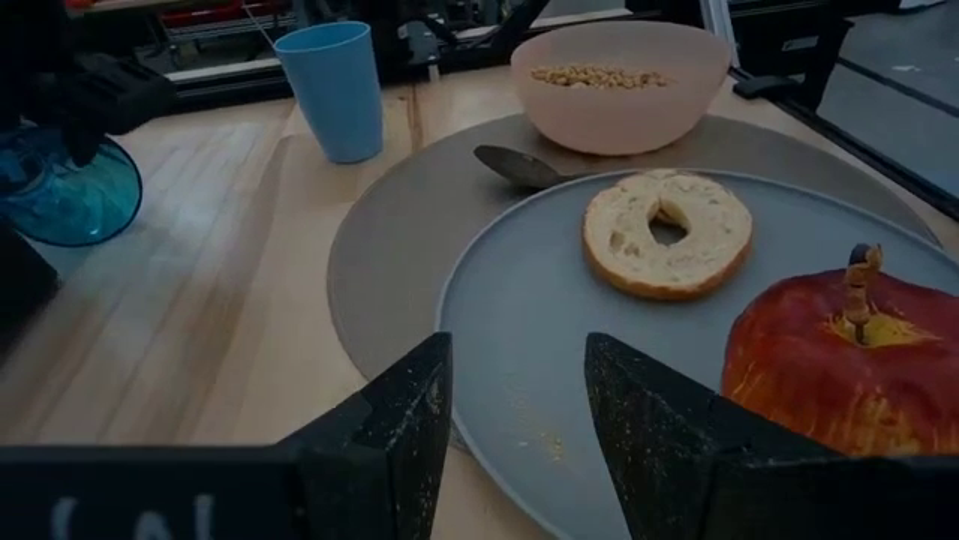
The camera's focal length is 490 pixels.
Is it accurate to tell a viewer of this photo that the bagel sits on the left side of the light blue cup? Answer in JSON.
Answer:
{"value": "no"}
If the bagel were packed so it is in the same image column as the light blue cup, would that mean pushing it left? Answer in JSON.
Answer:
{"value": "yes"}
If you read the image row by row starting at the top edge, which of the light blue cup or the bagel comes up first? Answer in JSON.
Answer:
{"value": "the light blue cup"}
